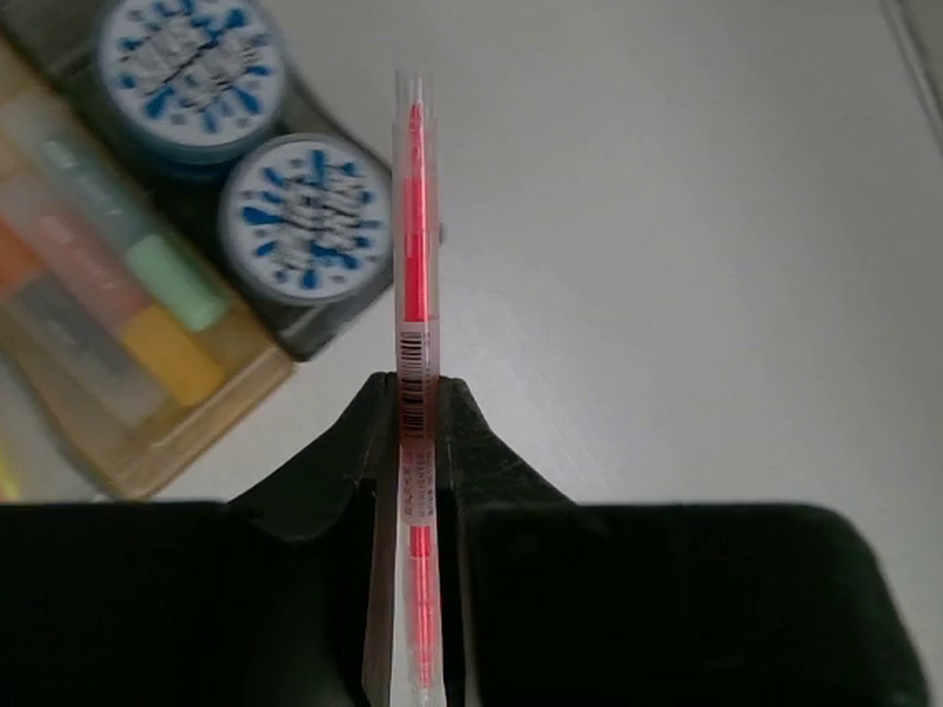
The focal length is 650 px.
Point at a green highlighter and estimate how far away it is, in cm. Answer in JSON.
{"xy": [32, 121], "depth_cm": 26.1}
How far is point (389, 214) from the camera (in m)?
0.249
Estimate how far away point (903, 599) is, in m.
0.459
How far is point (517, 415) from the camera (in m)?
0.353
